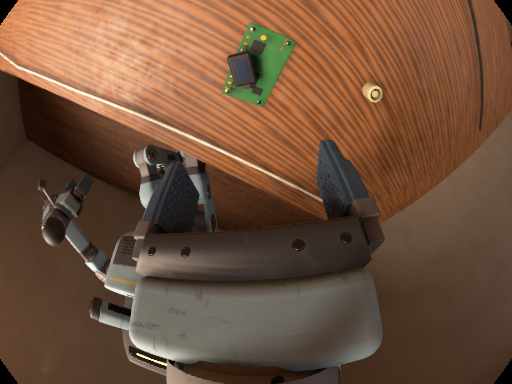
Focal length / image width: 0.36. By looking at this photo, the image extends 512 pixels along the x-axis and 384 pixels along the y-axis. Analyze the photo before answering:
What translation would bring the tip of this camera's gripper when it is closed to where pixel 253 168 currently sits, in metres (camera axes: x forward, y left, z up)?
(0.563, 0.006, 0.073)

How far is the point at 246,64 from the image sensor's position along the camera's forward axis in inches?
14.72

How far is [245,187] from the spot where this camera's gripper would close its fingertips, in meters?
1.75

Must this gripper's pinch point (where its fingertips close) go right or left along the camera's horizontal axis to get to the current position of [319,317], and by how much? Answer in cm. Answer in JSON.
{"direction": "right", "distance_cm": 2.2}

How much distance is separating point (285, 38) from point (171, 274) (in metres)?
0.52

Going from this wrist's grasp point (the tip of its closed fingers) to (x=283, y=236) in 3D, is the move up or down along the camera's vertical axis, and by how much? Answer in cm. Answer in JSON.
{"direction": "down", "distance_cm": 3.2}

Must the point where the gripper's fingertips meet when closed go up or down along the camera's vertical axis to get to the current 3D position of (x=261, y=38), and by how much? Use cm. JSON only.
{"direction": "up", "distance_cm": 35.6}

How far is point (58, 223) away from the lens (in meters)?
0.27

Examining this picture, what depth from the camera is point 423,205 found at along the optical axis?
1510mm

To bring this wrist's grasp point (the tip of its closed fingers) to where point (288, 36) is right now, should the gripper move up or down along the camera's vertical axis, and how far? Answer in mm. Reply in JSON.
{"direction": "up", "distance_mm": 379}

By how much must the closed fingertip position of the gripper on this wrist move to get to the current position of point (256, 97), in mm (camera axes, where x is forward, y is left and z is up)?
(347, -4, 253)

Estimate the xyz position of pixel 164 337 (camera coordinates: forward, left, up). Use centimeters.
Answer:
(4.4, 3.1, -5.0)

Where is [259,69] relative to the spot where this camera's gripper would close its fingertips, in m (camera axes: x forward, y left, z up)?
(0.284, -0.012, 0.309)

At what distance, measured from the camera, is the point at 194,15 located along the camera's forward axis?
0.948ft

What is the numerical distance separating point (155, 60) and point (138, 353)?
45.59 inches

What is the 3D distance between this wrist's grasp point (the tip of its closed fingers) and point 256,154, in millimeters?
526

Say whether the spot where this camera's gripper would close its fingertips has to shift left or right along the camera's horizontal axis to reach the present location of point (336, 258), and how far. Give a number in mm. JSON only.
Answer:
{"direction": "right", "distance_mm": 30}

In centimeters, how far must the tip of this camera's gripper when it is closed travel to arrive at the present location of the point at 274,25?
44.4

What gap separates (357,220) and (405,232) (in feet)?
7.71

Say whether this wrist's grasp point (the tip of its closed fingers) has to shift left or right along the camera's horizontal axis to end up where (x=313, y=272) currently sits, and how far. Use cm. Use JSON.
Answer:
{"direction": "right", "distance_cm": 2.2}
